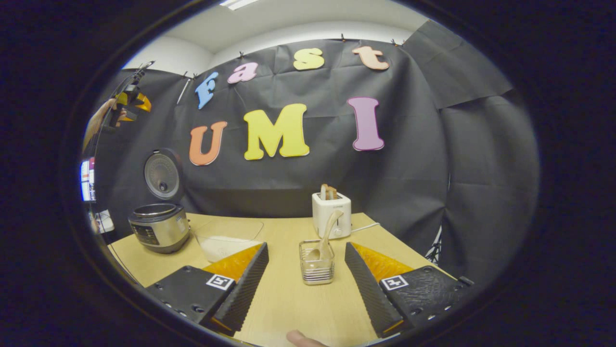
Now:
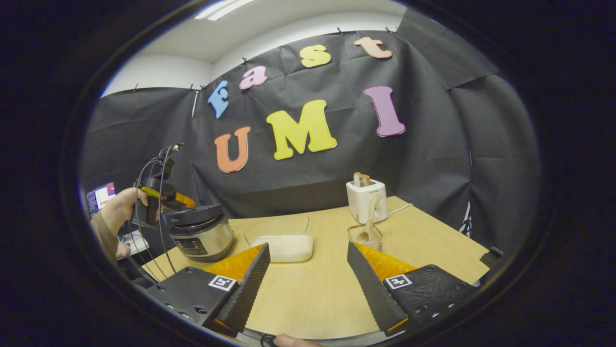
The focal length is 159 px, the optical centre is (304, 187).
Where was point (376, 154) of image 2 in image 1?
[348, 168]
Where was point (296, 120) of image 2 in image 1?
[273, 122]
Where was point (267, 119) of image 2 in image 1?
[245, 117]
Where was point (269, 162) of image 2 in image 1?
[238, 160]
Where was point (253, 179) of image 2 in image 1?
[220, 177]
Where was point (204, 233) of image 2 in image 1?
[157, 223]
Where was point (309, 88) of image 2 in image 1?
[293, 91]
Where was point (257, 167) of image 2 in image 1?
[226, 165]
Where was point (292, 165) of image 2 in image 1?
[261, 167]
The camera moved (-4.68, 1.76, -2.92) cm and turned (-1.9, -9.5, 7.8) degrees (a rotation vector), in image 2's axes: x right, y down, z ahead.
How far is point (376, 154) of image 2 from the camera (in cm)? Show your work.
Same point in image 1: (348, 168)
Lens distortion: too large to triangulate
Depth by eye ≈ 70.4 cm
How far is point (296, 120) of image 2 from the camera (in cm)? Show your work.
Same point in image 1: (273, 122)
Lens distortion: too large to triangulate
Depth by eye ≈ 79.1 cm
